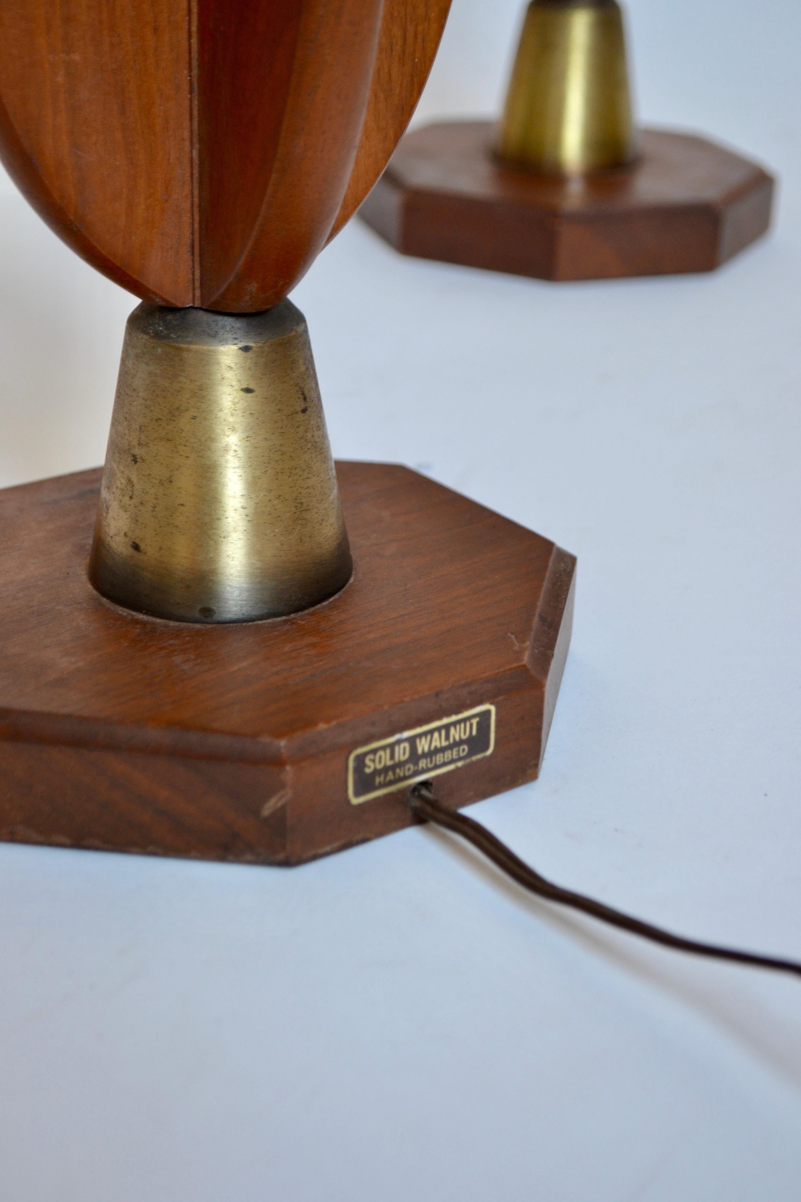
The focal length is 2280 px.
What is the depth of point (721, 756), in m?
0.595
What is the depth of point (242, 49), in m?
0.517
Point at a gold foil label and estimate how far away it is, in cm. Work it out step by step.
Position in the image: (420, 754)
Endpoints: (348, 783), (494, 724)
Apparent size = √((494 − 348)² + (783 − 724)²) = 157 px
Real size ≈ 3.8 cm
Distance from the camera = focal length × real size / apparent size = 2280 × 3.8 / 157 = 55.2 cm
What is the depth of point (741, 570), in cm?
70.3
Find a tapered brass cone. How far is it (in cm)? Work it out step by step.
Position in the image: (219, 471)
Endpoints: (214, 313), (221, 620)
Apparent size = √((221 − 214)² + (620 − 313)²) = 307 px
Real size ≈ 7.7 cm
Distance from the camera = focal length × real size / apparent size = 2280 × 7.7 / 307 = 57.2 cm
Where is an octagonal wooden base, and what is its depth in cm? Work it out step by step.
Position in the image: (568, 215)
Endpoints: (366, 201), (770, 212)
Apparent size = √((770 − 366)² + (212 − 201)²) = 404 px
Real size ≈ 17.6 cm
Distance from the camera = focal length × real size / apparent size = 2280 × 17.6 / 404 = 99.3 cm
